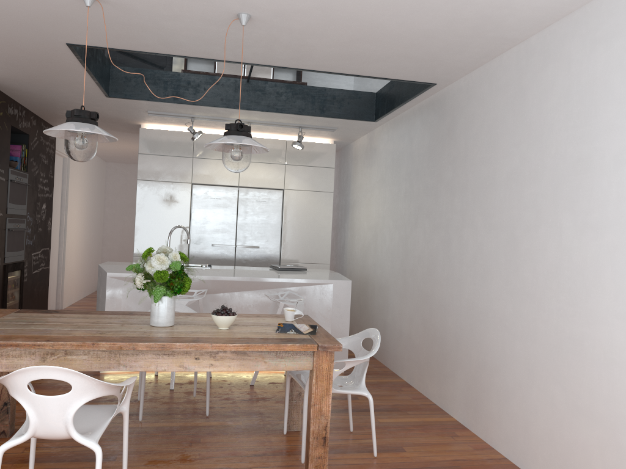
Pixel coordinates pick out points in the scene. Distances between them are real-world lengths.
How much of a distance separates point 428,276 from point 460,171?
3.15 ft

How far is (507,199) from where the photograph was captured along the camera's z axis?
337 centimetres

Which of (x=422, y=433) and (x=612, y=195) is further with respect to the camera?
(x=422, y=433)

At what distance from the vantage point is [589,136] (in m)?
2.67

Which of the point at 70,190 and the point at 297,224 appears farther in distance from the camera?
the point at 70,190

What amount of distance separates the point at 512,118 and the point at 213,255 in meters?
4.20

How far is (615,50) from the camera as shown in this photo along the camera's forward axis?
8.27 feet

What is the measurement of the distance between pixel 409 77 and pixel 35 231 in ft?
15.7

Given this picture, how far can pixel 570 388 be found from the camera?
8.89 ft

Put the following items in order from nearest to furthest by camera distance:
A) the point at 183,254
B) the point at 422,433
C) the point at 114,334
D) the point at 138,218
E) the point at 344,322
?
the point at 114,334
the point at 183,254
the point at 422,433
the point at 344,322
the point at 138,218

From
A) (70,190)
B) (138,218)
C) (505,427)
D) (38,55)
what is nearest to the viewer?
(505,427)

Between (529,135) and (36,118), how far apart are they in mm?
5521

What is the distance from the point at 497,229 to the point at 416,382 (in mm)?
1779

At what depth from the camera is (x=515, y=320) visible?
3.21 meters

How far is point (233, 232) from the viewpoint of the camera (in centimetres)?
667

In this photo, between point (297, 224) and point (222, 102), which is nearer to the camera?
point (222, 102)

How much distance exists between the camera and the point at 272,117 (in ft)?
19.0

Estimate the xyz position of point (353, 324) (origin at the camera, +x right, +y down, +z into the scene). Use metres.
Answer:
(0.50, 1.10, 6.62)

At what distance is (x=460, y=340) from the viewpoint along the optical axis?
12.7 feet

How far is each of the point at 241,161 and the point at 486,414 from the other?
87.8 inches

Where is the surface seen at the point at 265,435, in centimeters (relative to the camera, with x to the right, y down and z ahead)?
(-30, 126, 341)

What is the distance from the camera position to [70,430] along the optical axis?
7.27ft

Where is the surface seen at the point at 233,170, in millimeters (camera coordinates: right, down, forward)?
(-447, -362, 3040)
